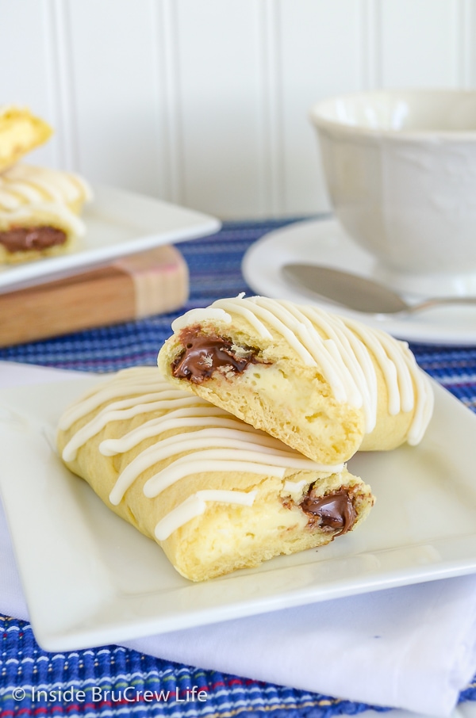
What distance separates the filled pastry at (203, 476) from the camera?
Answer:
about 0.351 metres
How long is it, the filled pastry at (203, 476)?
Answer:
about 0.085 metres
